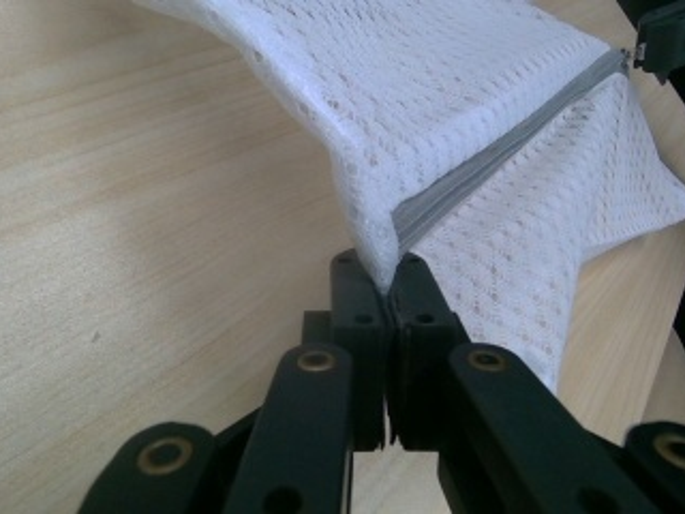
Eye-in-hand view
- If you measured straight from the spot at pixel column 232, row 172 to the spot at pixel column 161, row 352 with a ruler, what would you get? Round it. Answer in a sentence.
- The distance is about 2 in.
- If you measured straight from the spot at pixel column 41, row 195 to the spot at pixel column 257, row 204 with a ruler, what would you get? Round it. Answer in a sentence.
- The distance is about 2 in.
- If you measured straight from the spot at pixel column 206, row 320 to the spot at pixel column 150, row 245 with a ruler, what would you get? Round it. Answer in a sentence.
- The distance is about 1 in.
- distance camera the spot at pixel column 206, row 320
Round it. Answer in a sentence.
- It's 5 in away.
- Depth to the spot at pixel column 257, row 204, please. Round it. Answer in a sentence.
- I'd say 6 in.
- Camera distance of the spot at pixel column 238, row 234? Round it. Answer in a sentence.
- It's roughly 5 in from the lens.
